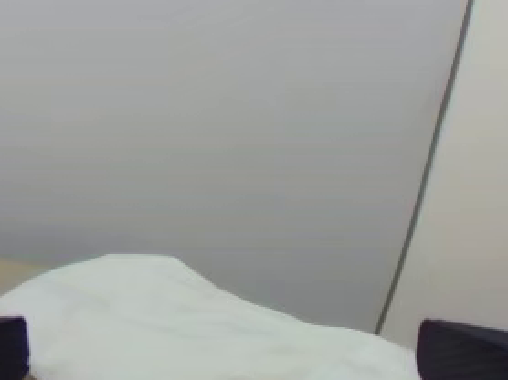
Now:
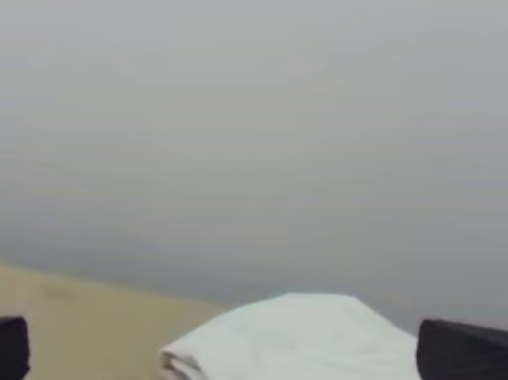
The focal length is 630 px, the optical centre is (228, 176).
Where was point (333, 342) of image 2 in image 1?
[150, 305]
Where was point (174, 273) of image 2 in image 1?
[2, 239]
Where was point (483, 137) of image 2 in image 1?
[318, 107]
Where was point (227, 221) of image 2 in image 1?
[55, 187]
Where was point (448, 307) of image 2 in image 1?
[282, 276]
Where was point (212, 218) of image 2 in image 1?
[40, 183]
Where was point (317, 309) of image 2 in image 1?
[136, 273]
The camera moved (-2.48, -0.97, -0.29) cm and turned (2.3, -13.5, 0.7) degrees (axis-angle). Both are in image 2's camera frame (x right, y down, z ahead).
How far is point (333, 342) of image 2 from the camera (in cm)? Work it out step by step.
In image 1: (150, 305)
Lens distortion: too large to triangulate
Estimated depth ≈ 41.0 cm
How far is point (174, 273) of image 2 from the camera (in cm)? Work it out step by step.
In image 1: (2, 239)
Lens distortion: too large to triangulate
Estimated depth ≈ 63.9 cm
